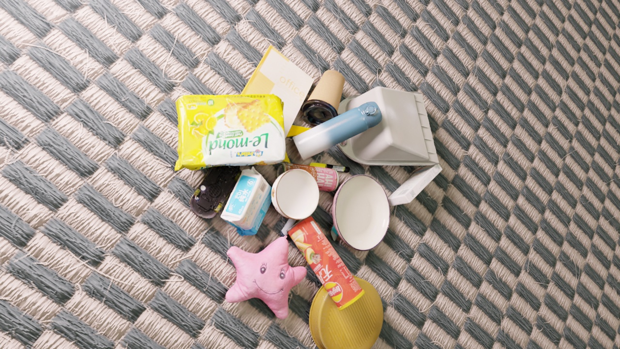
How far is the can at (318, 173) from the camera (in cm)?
108.2
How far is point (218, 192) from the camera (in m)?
0.96
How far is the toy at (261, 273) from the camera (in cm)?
98.3
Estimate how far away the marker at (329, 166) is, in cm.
114.1
